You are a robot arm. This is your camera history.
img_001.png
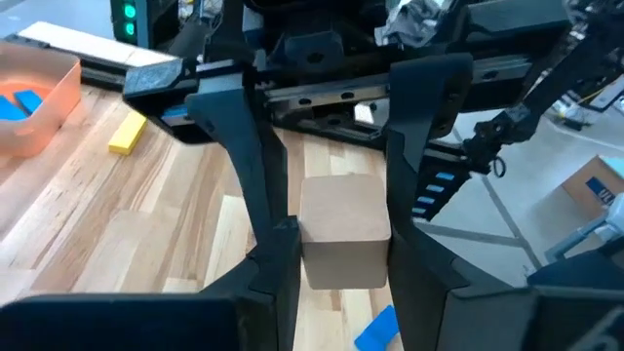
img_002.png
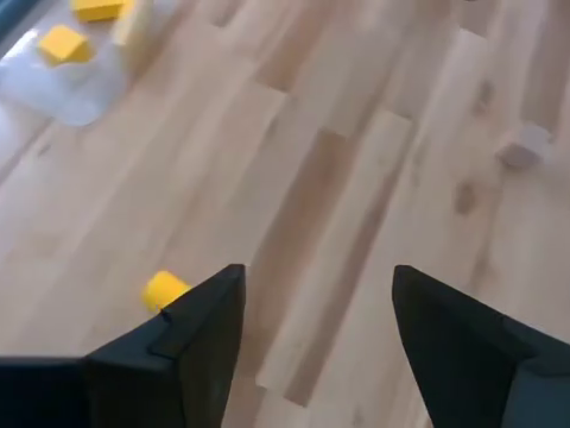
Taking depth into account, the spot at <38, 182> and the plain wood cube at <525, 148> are 43 cm apart.
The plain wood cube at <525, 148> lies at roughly 34 cm from the camera.
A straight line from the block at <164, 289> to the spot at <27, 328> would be 11 cm long.
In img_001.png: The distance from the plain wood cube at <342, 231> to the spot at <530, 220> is 263 cm.
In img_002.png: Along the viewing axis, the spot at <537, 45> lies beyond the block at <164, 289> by 14 cm.
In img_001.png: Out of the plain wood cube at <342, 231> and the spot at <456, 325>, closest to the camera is the spot at <456, 325>.
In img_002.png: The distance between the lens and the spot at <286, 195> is 34 cm.
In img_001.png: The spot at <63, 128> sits 48 cm from the camera.
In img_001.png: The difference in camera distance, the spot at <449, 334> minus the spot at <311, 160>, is -54 cm.
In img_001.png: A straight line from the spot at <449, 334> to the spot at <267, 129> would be 11 cm long.
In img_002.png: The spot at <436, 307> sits 8 cm from the camera.
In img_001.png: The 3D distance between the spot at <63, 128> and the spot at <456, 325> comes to 60 cm.
